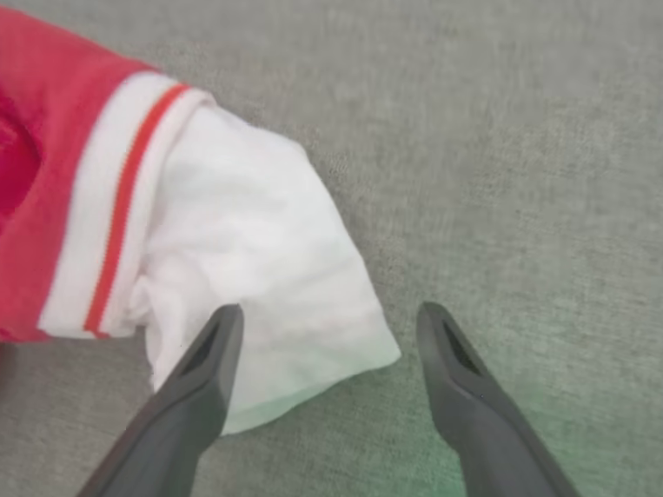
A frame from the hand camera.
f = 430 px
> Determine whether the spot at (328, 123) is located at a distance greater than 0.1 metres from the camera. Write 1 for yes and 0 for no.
1
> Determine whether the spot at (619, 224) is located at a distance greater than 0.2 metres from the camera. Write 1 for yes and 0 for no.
0
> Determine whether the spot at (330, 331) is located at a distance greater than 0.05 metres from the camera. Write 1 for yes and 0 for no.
1
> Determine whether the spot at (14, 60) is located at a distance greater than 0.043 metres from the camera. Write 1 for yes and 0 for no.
1
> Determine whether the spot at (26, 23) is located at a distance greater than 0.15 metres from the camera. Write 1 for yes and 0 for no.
0
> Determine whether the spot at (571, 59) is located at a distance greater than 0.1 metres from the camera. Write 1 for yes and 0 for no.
1
